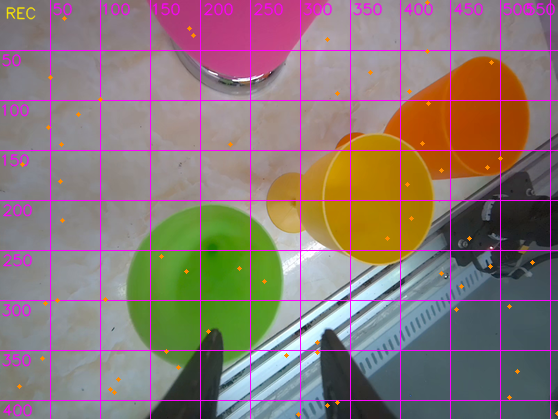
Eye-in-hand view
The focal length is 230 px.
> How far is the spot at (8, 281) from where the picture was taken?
Depth: 0.229 m.
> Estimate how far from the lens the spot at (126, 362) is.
0.260 m from the camera.
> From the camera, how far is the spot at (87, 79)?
The depth is 0.246 m.
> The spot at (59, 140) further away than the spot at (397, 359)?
no
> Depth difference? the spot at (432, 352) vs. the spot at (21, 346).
Close to 0.148 m.
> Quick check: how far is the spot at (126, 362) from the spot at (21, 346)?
It's about 0.102 m.
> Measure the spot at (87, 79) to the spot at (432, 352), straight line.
Straight line: 0.583 m.
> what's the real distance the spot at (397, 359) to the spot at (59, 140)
It comes to 0.515 m.
